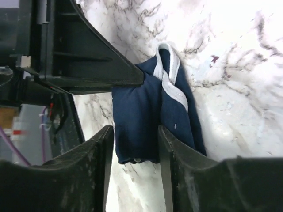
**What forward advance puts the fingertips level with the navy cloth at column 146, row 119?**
0.5 cm

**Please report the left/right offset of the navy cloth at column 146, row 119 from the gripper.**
right: 0.9 cm

